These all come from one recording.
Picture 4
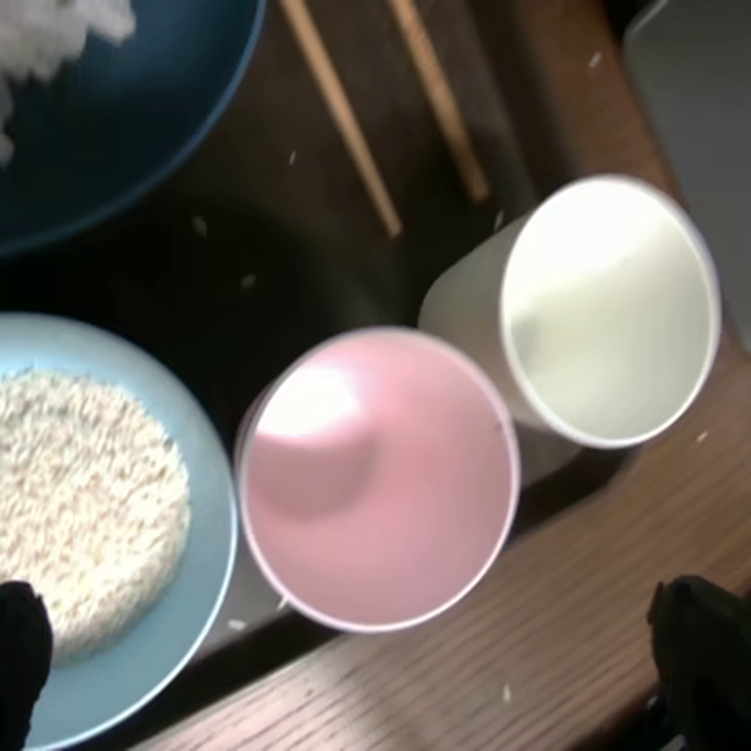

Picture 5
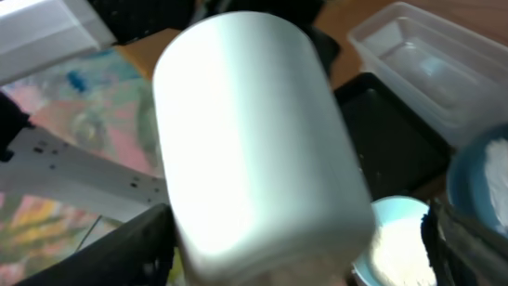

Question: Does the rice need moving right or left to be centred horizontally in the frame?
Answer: Left

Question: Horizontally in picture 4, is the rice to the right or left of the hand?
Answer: Left

